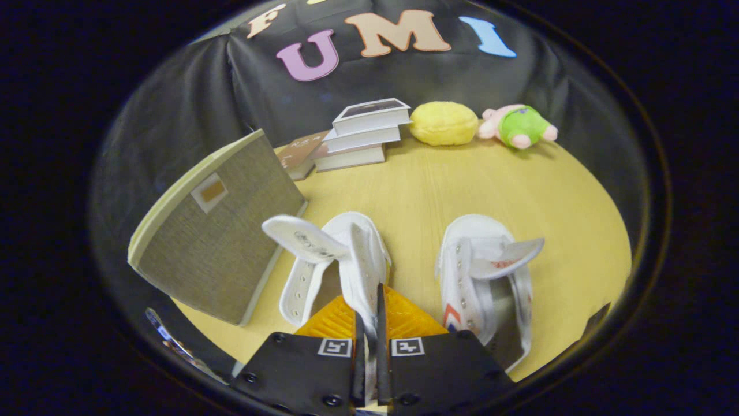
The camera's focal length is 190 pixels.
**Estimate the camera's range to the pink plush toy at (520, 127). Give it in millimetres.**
267 mm.

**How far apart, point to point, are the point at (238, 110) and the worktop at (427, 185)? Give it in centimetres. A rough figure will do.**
Straight line: 114 cm.

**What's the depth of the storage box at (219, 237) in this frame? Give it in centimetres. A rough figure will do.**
That's 16 cm.

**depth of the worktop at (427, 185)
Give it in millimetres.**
306 mm, roughly.

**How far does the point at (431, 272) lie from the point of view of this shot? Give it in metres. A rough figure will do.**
0.19 m from the camera.

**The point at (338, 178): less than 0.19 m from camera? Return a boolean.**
False

